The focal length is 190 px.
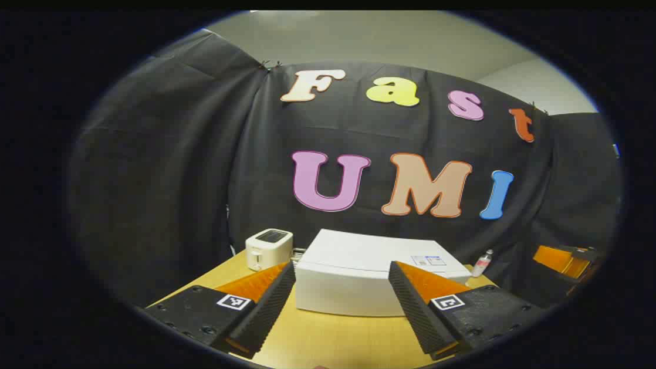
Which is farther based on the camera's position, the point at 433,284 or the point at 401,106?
the point at 401,106

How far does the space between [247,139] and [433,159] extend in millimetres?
829

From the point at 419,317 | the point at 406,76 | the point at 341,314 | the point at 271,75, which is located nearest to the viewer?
the point at 419,317

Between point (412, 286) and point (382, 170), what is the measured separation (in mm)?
641

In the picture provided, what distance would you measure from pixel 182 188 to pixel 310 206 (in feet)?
1.761

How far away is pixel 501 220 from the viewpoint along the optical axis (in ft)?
1.707

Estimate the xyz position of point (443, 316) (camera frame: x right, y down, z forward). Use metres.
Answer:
(0.049, 0.066, 0.050)

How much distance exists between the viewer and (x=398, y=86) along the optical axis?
0.686 m

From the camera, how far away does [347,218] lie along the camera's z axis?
2.393 ft

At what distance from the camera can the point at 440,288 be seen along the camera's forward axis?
8.1 centimetres

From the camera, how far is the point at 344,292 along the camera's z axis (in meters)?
0.348

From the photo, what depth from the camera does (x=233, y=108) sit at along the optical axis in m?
0.744

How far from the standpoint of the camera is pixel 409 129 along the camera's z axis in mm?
692

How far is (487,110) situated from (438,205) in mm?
532

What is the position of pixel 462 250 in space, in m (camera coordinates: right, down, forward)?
(0.582, 0.320, 0.613)

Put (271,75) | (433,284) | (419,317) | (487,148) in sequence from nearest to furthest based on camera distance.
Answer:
(419,317)
(433,284)
(487,148)
(271,75)

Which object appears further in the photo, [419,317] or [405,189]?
[405,189]

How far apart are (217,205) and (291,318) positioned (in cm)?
65.6

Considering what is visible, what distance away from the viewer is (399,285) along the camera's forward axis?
10.9 centimetres

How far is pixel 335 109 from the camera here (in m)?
0.745

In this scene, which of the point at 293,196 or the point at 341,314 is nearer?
the point at 341,314

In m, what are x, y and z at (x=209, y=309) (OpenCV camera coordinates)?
(-0.057, 0.063, 0.054)

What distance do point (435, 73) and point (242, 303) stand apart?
1.000m
